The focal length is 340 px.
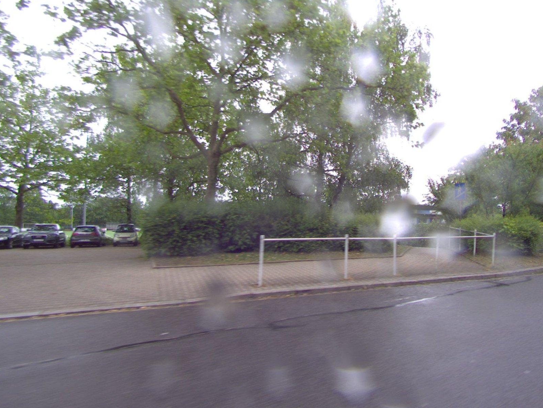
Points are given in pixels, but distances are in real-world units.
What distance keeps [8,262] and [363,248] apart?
11674 mm

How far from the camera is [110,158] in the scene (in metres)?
19.4

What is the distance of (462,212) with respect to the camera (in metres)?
16.4

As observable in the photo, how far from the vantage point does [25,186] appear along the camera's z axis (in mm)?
24869

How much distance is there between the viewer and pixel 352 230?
12.1 metres

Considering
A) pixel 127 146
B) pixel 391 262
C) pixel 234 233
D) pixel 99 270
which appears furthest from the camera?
pixel 127 146

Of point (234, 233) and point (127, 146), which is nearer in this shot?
point (234, 233)

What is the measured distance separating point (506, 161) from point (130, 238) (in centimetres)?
2215

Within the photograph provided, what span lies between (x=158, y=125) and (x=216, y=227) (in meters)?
5.93

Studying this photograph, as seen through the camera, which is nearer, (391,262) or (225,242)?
(391,262)

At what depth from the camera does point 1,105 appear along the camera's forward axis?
22.8 m

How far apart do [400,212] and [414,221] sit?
78.4 inches

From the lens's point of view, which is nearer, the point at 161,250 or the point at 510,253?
the point at 161,250

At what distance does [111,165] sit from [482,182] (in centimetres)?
1961

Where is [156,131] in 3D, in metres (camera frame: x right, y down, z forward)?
(-5.05, -3.04, 14.94)

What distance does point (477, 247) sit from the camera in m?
11.6

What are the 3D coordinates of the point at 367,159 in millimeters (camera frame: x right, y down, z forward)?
(4556, -2008, 15806)

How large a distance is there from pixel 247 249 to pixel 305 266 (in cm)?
315

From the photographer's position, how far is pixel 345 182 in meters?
17.9

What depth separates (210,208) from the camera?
11388 mm

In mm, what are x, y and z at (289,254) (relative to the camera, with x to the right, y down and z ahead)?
(613, 1615, 11156)

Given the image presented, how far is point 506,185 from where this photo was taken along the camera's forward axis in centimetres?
1250

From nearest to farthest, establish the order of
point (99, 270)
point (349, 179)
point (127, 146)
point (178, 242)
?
1. point (99, 270)
2. point (178, 242)
3. point (127, 146)
4. point (349, 179)
